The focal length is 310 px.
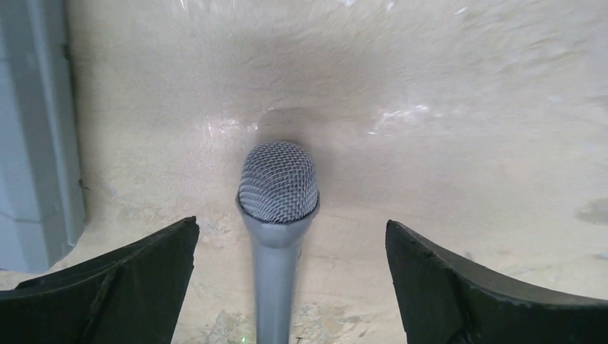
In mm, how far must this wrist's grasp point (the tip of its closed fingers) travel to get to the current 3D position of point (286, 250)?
53

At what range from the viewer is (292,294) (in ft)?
0.80

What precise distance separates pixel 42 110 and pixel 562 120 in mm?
287

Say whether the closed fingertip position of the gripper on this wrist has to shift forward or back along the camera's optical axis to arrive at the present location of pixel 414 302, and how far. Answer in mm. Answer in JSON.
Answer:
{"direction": "back", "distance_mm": 42}

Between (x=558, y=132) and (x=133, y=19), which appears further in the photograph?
(x=558, y=132)

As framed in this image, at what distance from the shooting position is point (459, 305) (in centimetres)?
7.6

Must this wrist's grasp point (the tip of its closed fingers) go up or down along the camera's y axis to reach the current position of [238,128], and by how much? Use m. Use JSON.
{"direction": "up", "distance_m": 0.052}

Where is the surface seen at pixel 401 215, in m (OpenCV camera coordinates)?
(0.068, 0.030, 0.224)

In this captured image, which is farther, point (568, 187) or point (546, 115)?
point (568, 187)

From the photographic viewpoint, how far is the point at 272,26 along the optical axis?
15.8 cm

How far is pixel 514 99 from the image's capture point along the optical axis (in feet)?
0.58

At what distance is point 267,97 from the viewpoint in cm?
17.8

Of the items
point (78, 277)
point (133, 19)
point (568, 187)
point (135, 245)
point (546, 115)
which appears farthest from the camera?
point (568, 187)

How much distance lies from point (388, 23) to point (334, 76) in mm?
38

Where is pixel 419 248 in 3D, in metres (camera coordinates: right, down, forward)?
(0.037, 0.025, 0.104)

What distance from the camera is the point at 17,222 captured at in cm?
17.3

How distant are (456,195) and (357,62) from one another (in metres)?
0.12

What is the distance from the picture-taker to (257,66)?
169 millimetres

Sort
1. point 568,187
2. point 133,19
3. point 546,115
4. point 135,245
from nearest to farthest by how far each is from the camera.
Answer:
point 135,245 < point 133,19 < point 546,115 < point 568,187

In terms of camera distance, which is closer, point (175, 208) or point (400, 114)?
point (400, 114)

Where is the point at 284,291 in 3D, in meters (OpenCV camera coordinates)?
(-0.018, 0.086, 0.227)

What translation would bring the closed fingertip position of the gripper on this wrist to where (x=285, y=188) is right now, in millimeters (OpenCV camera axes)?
(-4, -17, 16)

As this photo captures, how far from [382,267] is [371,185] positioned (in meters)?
0.08

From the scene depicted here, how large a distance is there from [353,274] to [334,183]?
9.4cm

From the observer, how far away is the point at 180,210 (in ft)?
0.74

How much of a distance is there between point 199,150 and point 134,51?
65 mm

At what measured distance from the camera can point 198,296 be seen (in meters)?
0.28
